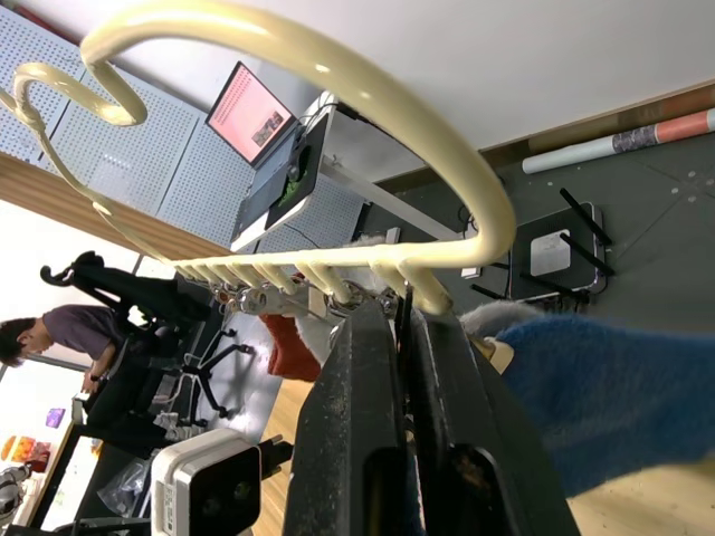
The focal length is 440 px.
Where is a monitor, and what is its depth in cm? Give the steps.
Position in the image: (247, 116)
Edges: (221, 90), (277, 143)
Size in the image = sqrt((277 - 221)^2 + (143 - 90)^2) = 77 px
Actual size ≈ 25.4 cm
Depth = focal length * actual size / size in the image = 440 * 25.4 / 77 = 145.1 cm
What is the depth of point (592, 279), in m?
1.077
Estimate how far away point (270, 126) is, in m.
1.435
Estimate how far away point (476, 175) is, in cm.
6.4
